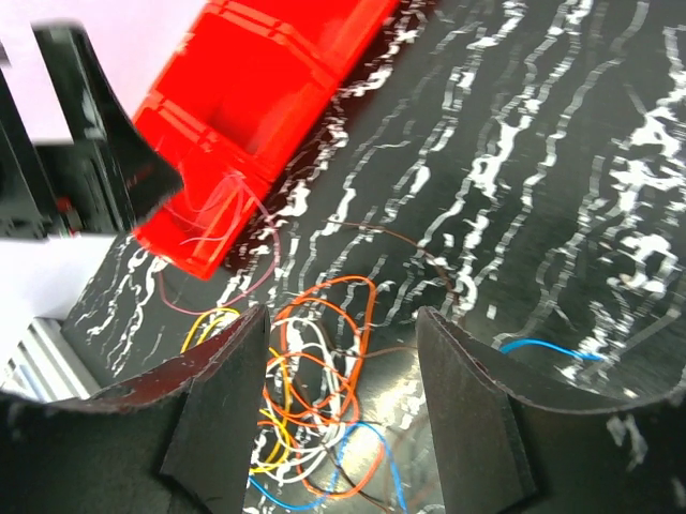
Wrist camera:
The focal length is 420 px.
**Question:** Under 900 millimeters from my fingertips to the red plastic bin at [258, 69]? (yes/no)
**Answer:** Yes

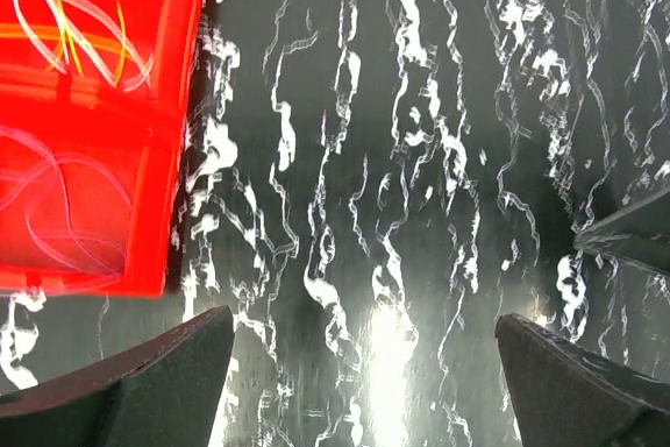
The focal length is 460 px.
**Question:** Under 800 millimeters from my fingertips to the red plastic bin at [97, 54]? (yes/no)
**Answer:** Yes

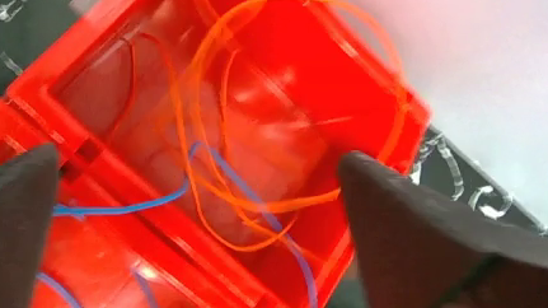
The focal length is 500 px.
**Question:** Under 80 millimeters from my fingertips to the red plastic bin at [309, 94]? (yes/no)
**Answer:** No

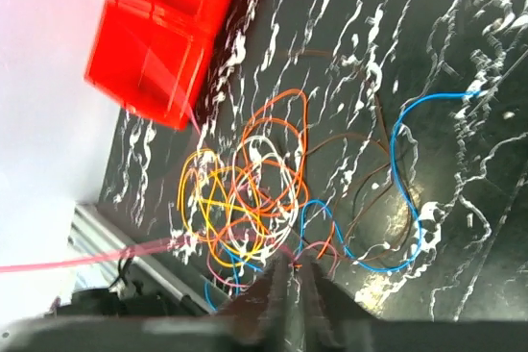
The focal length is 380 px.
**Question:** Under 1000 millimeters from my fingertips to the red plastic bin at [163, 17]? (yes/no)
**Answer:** Yes

